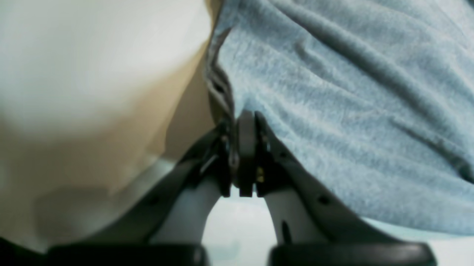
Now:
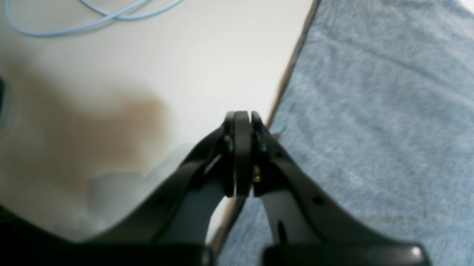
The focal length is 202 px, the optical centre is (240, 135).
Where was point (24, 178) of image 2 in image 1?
out of view
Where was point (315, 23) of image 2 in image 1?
out of view
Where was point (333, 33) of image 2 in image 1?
out of view
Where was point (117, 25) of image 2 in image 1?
out of view
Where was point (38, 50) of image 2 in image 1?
out of view
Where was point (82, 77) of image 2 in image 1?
out of view
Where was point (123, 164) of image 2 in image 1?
[9, 137]
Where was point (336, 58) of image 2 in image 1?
out of view
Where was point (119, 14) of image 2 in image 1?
out of view
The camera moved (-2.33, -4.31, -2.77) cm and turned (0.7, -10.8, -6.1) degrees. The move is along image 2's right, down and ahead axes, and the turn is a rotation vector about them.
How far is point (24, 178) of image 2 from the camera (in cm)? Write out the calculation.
In image 1: out of view, so can't triangulate
Depth ≈ 20.0 cm
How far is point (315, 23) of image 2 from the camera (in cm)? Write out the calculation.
In image 1: out of view, so can't triangulate
Depth ≈ 21.8 cm
